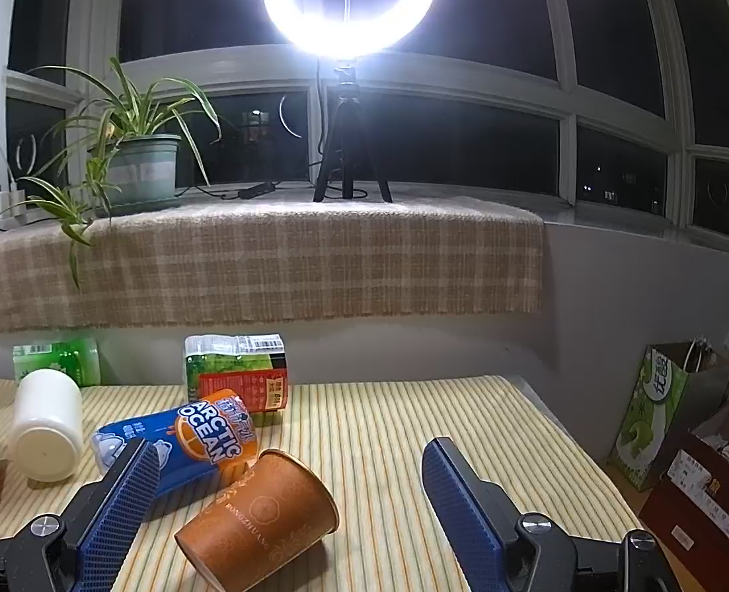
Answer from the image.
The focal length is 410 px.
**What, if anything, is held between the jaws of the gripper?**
Nothing

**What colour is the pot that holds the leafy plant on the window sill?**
Green

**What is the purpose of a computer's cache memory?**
It stores frequently used data so that the processor can access it more quickly.

**Please estimate how far the blue Arctic Ocean bottle at <180, 447> lies from the spot at <154, 261>. Answer in m. Just the number.**
0.251

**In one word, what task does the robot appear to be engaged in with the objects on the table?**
Grasping

**Say how far the plaid-covered sill at <233, 265> is from the spot at <236, 371>. Answer in m. Just the number.**
0.145

